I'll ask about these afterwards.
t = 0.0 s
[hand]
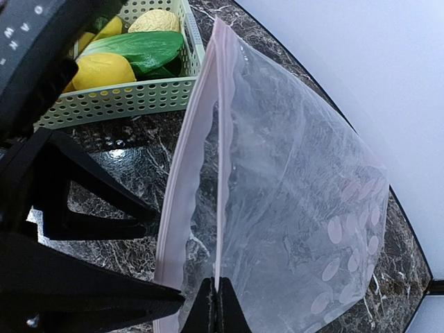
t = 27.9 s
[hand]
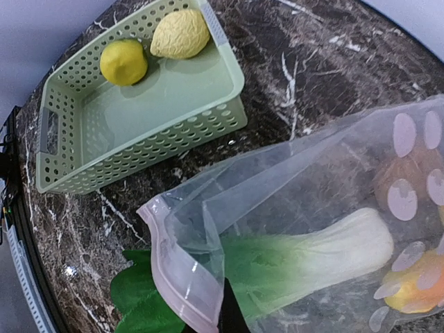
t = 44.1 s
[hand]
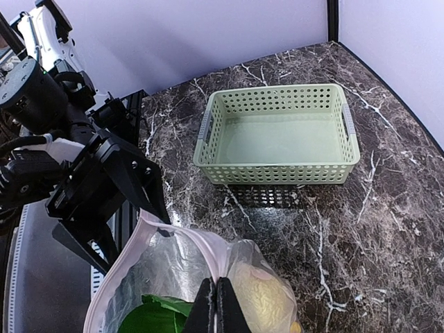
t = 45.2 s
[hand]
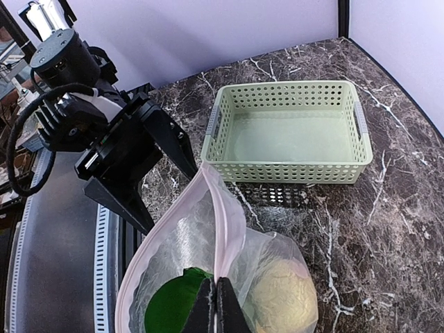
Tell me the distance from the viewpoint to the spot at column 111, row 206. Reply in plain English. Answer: I'd estimate 188 millimeters.
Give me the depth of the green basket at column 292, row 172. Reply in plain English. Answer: 397 millimeters, roughly.
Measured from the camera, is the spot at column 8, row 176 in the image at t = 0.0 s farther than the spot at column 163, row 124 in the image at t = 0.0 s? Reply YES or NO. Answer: NO.
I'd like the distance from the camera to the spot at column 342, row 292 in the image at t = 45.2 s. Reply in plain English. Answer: Somewhere near 302 millimeters.
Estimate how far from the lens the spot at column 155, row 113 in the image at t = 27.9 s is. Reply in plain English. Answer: That's 317 millimeters.
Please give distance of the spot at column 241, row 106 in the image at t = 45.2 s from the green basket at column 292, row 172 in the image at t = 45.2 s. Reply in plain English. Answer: roughly 222 millimeters
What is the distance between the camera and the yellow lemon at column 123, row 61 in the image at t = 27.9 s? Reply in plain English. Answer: 290 millimeters, roughly.
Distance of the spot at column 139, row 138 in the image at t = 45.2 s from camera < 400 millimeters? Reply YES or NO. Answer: YES.
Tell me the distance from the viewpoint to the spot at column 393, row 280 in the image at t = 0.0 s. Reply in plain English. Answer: Somewhere near 333 millimeters.
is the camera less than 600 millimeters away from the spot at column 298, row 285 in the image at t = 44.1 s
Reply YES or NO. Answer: YES.
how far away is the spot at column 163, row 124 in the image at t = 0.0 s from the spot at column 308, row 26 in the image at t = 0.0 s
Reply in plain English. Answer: Roughly 366 millimeters in a straight line.
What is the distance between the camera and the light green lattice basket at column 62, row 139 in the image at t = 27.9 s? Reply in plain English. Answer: It's roughly 323 millimeters from the lens.
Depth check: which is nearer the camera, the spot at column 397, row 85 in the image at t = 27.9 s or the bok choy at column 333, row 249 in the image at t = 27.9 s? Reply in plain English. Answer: The bok choy at column 333, row 249 in the image at t = 27.9 s is nearer the lens.
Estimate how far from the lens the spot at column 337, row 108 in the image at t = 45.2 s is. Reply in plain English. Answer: Maybe 481 millimeters.
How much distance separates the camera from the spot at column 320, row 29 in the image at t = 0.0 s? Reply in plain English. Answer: 399 millimeters from the camera.
